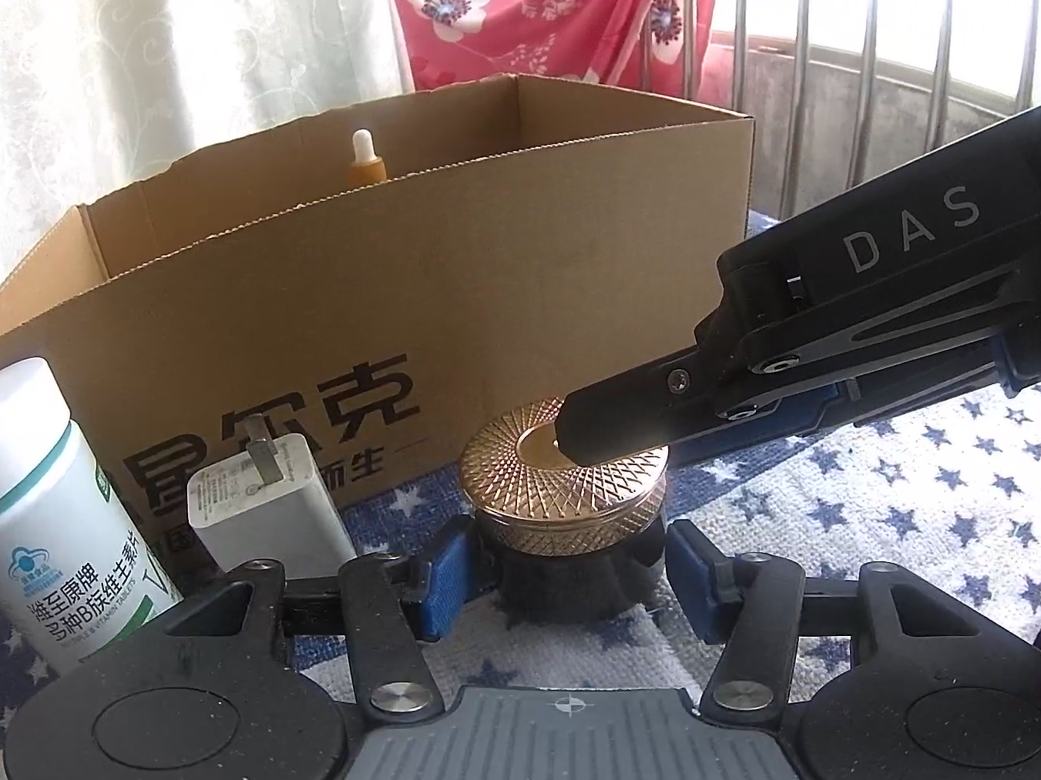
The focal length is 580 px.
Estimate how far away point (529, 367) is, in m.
0.209
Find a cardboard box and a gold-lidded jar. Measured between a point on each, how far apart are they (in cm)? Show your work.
Cardboard box: pixel (538, 246), depth ≈ 18.2 cm
Gold-lidded jar: pixel (572, 538), depth ≈ 12.9 cm
Offset across the image ≈ 8.1 cm
Depth offset = 18.2 - 12.9 = 5.3 cm
Total distance = √(offset across the image² + depth offset²) = √(8.1² + 5.3²) = 9.7 cm
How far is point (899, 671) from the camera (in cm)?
6.1
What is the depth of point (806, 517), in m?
0.185
